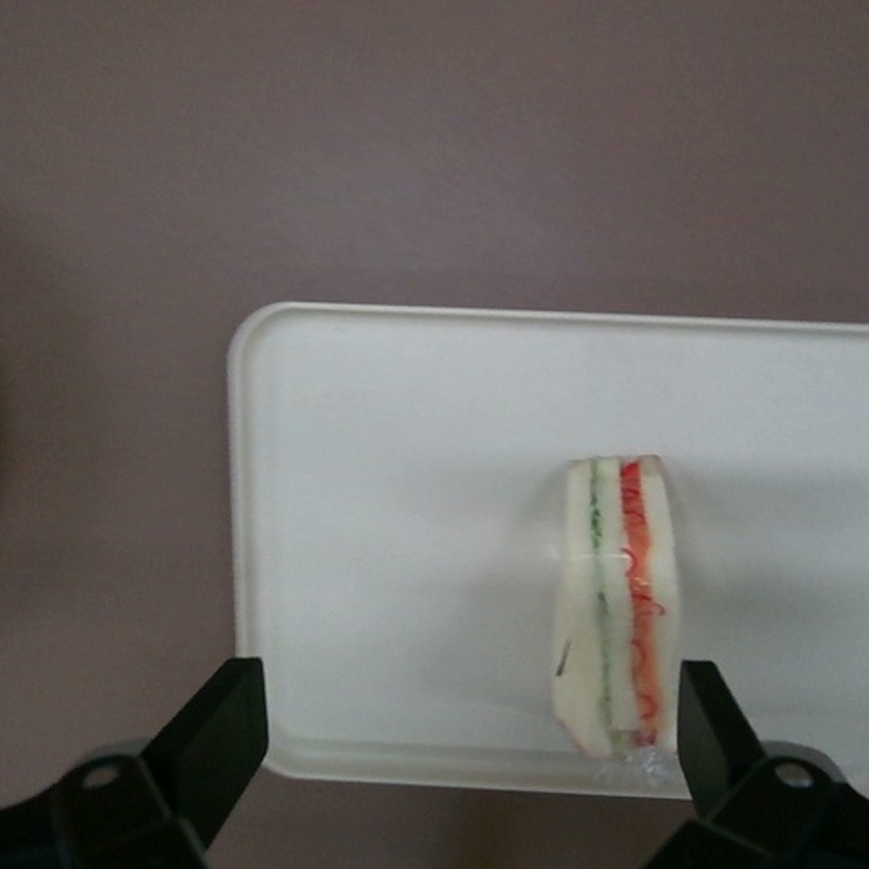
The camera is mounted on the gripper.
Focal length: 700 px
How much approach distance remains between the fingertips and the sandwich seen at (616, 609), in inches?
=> Estimated 6.1 in.
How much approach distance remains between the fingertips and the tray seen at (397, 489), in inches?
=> Estimated 8.5 in.
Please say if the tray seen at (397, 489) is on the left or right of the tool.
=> I'm going with left.
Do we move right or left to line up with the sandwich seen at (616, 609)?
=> My answer: right.
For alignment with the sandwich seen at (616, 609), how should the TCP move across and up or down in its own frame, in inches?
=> Move 2.1 in to the right and 2.0 in down.
